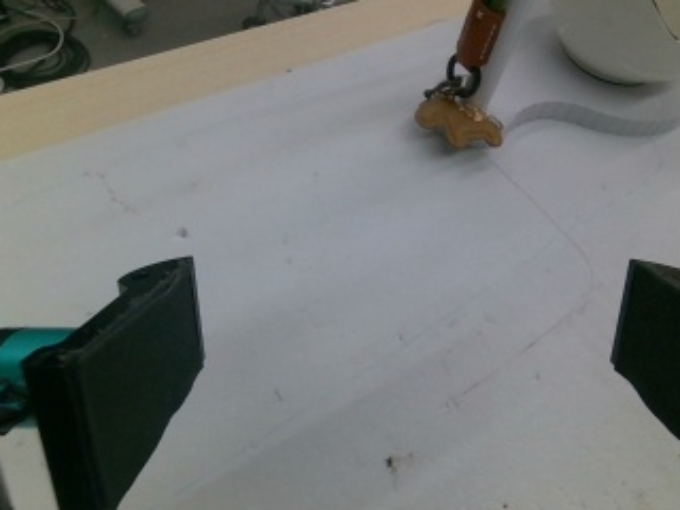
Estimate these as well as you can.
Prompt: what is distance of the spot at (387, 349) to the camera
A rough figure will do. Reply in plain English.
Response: The camera is 0.23 m from the spot at (387, 349).

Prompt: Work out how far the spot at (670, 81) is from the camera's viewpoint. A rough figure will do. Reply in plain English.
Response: Roughly 0.35 m from the viewpoint.

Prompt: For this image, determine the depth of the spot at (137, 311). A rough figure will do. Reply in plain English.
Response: Roughly 0.07 m.

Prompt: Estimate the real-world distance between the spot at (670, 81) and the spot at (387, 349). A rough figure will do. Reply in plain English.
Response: Somewhere around 0.32 m.

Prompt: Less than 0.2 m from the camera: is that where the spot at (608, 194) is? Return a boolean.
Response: False

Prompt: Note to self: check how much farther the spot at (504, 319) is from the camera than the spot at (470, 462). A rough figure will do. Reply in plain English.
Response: Something like 0.04 m.

